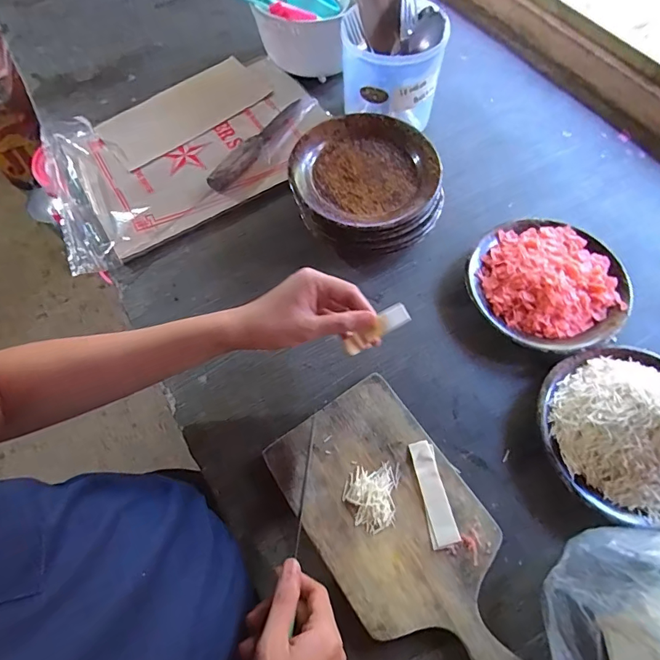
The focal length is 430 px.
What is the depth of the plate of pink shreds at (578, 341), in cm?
52.3
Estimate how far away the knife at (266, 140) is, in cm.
65.2
